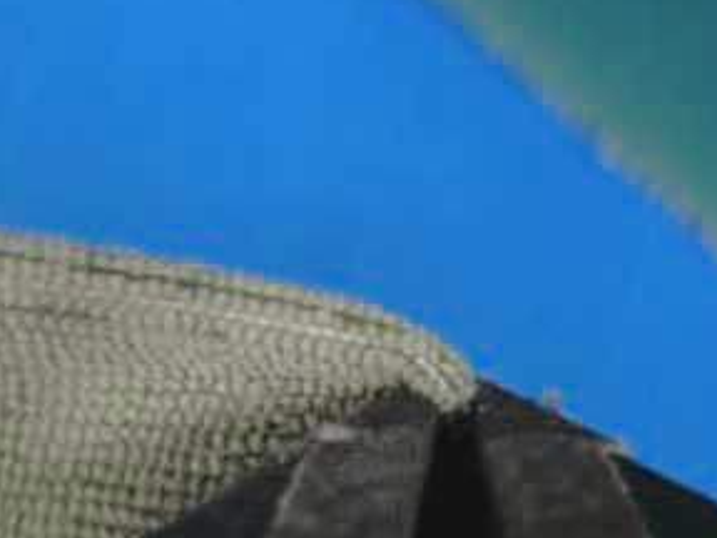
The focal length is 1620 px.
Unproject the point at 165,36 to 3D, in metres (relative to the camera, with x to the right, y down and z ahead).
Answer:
(-0.051, -0.062, 0.440)

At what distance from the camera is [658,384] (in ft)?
1.324

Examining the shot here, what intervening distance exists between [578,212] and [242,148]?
89mm

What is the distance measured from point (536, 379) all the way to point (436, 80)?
0.089 metres

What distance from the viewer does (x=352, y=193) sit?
42.3 cm

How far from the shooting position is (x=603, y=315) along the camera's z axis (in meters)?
0.411

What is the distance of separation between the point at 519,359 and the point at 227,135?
97mm

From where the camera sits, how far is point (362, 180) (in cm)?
42.4

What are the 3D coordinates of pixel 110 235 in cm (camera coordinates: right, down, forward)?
(-6.2, -0.8, 41.4)

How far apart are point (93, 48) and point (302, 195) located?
0.070 m

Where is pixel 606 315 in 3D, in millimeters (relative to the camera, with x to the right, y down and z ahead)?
(63, 12, 411)

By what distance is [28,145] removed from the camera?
1.391 ft

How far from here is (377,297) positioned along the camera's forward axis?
0.410 meters

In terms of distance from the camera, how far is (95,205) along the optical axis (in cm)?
41.8

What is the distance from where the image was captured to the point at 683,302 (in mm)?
414

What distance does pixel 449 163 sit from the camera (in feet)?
1.404
